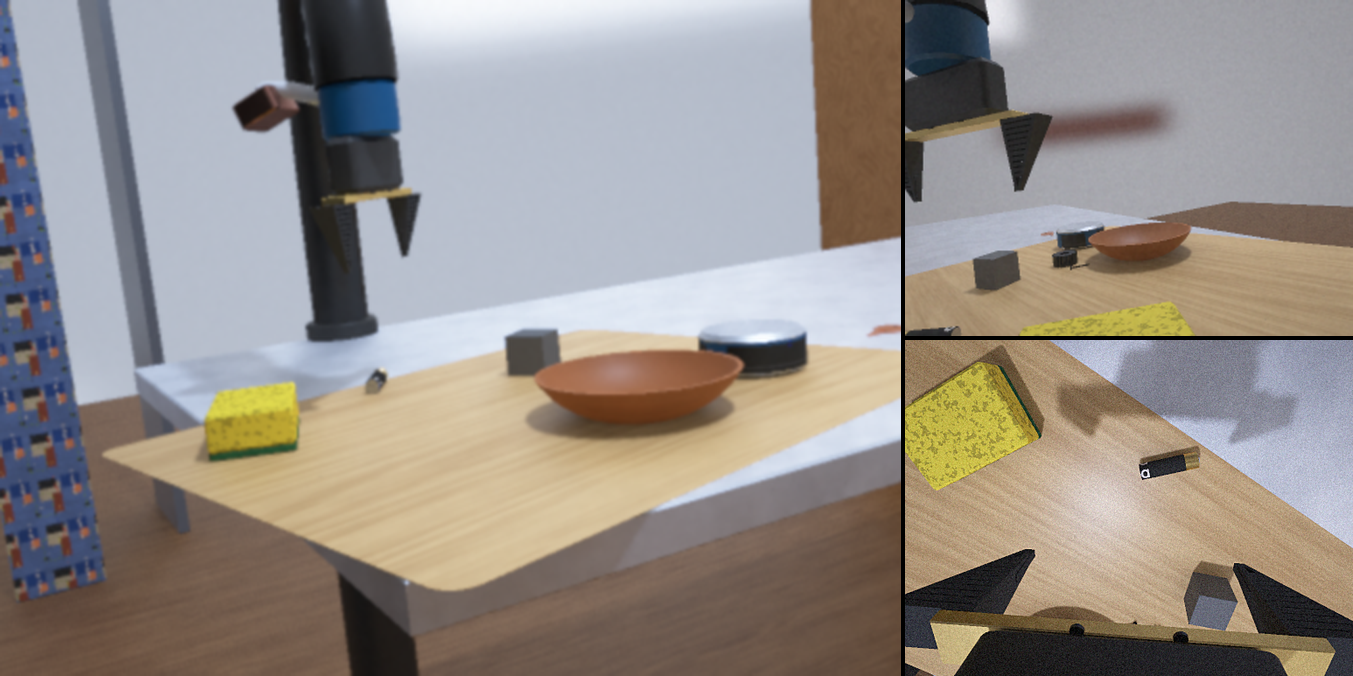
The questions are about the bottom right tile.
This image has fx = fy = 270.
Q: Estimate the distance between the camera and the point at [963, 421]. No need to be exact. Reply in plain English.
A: Maybe 0.21 m.
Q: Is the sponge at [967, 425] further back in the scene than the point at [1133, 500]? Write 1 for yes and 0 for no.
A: 0
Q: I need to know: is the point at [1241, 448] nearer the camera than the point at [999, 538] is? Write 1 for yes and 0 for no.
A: 1
